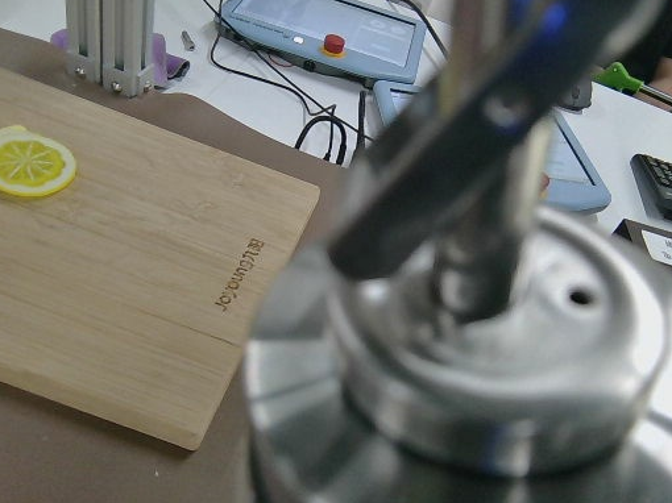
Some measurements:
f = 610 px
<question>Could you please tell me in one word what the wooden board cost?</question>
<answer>Unknown</answer>
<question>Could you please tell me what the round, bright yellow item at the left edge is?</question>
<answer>It appears to be a slice of lemon.</answer>
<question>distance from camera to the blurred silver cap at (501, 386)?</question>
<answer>approx. 99 mm</answer>
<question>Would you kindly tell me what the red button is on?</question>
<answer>A blue-grey device with a screen</answer>
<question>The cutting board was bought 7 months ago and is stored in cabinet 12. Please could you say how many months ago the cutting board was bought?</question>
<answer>7 months ago</answer>
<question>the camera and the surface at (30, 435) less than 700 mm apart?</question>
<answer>yep</answer>
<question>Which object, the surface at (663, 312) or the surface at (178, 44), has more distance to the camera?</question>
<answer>the surface at (178, 44)</answer>
